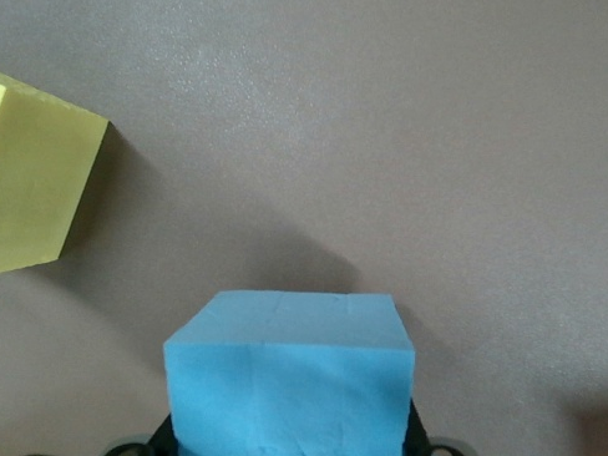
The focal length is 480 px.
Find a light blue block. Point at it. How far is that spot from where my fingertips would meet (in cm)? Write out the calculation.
Where the fingertips would meet: pixel (297, 427), depth ≈ 16.4 cm
Light blue block: pixel (292, 383), depth ≈ 11.5 cm
Forward = object depth − fingertip depth = 11.5 − 16.4 = -4.9 cm
Right of the fingertips ≈ 0.2 cm
Down from the fingertips ≈ -2.9 cm
Total distance = √(forward² + right² + down²) = √((-4.9)² + 0.2² + (-2.9)²) = 5.7 cm
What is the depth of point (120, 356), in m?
0.202
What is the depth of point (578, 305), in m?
0.193
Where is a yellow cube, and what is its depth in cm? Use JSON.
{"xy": [13, 148], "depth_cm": 14.5}
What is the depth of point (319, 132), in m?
0.189
